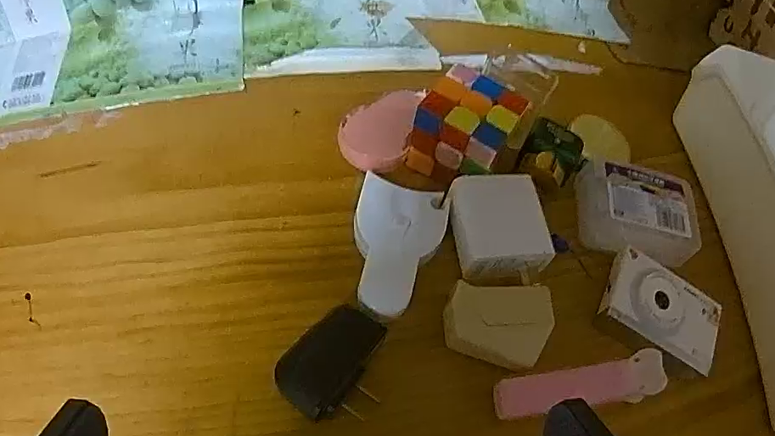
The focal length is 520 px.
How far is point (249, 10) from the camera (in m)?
0.41
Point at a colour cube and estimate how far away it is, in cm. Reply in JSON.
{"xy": [468, 117], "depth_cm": 29.0}
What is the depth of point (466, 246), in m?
0.29
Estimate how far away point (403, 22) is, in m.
0.41
